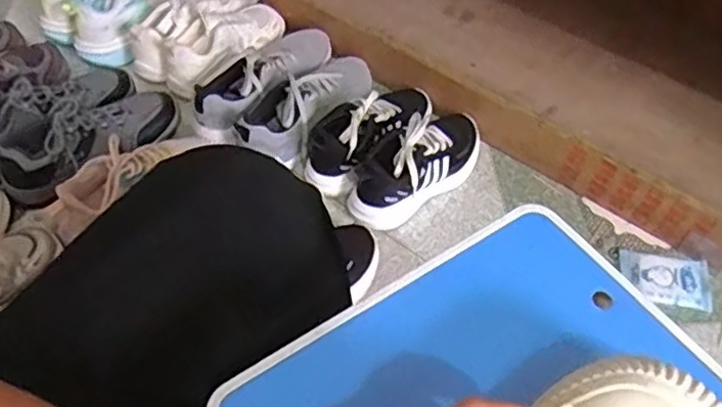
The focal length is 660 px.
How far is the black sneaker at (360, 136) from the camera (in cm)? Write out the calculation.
Edges: (307, 181), (415, 88)
Real size across the line of sight ≈ 21.5 cm
Apparent size = sqrt((415 - 307)^2 + (181 - 88)^2) = 143 px
Depth = focal length * real size / apparent size = 660 * 21.5 / 143 = 99.2 cm
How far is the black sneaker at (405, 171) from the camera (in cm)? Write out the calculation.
Edges: (349, 213), (477, 126)
Real size across the line of sight ≈ 22.5 cm
Apparent size = sqrt((477 - 349)^2 + (213 - 126)^2) = 155 px
Depth = focal length * real size / apparent size = 660 * 22.5 / 155 = 95.8 cm
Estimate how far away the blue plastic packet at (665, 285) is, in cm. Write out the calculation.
Edges: (620, 272), (710, 285)
Real size across the line of sight ≈ 12.1 cm
Apparent size = sqrt((710 - 620)^2 + (285 - 272)^2) = 91 px
Depth = focal length * real size / apparent size = 660 * 12.1 / 91 = 87.8 cm
